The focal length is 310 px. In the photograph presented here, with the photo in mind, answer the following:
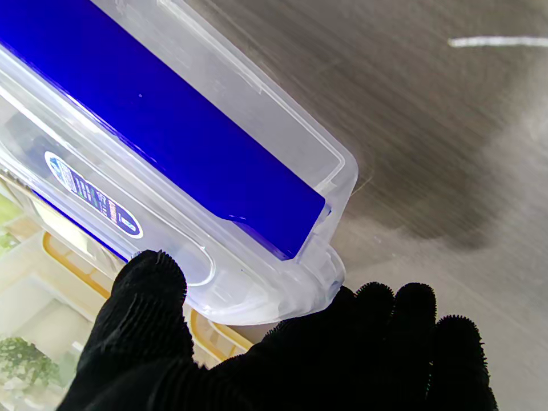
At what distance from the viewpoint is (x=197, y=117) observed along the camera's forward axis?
0.306 ft

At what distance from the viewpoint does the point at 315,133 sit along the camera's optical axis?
143 millimetres

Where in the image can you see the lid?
(89, 172)

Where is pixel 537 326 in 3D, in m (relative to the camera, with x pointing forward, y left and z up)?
(0.165, -0.143, -0.066)

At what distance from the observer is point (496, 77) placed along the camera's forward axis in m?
0.097

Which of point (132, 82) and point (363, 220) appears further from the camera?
point (363, 220)

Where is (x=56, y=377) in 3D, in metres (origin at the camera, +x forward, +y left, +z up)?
(0.414, 0.297, -0.235)

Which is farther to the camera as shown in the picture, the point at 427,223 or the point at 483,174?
the point at 427,223

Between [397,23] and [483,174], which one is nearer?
[397,23]

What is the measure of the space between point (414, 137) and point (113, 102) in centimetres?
10.7

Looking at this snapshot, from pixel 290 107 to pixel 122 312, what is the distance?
0.344ft

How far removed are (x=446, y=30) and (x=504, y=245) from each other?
9.8 cm

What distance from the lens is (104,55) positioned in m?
0.091

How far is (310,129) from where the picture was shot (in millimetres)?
143

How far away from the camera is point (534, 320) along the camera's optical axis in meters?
0.162

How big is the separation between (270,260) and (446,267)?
0.117 metres

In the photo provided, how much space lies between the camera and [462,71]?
100 mm

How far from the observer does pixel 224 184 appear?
93 millimetres
